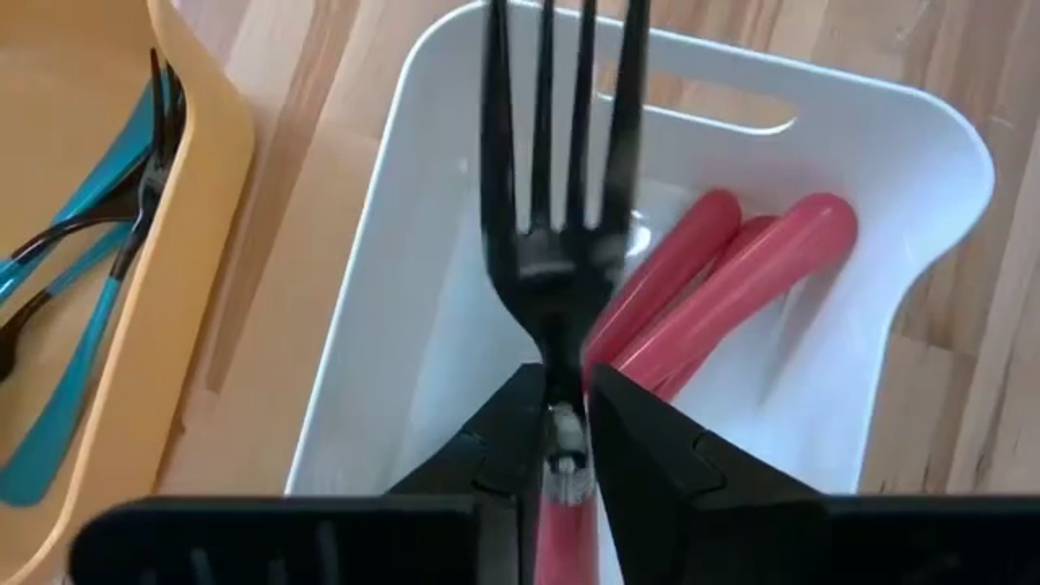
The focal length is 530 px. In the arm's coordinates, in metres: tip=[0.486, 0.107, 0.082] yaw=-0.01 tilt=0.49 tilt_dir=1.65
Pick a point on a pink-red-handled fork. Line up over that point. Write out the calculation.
Pink-red-handled fork: at (558, 244)
Spot straight below the gripper: (572, 389)
Offset right in the picture: about -0.002 m
Offset up in the picture: about 0.029 m
Picture right, in the arm's axes = (cos(yaw), sin(yaw)) = (cos(-0.01), sin(-0.01)) = (1.000, -0.010)
Picture up, in the arm's axes = (-sin(yaw), cos(yaw)) = (0.010, 1.000)
Move = offset right * picture right + offset up * picture up = -0.002 * (1.000, -0.010) + 0.029 * (0.010, 1.000) = (-0.002, 0.029) m
Goal = tip + move = (0.486, 0.107) + (-0.002, 0.029) = (0.484, 0.136) m
Distance to move = sqrt((-0.002)^2 + 0.029^2) = 0.029 m
Already lined up (within 0.02 m)? 0.029 >= 0.02, so no
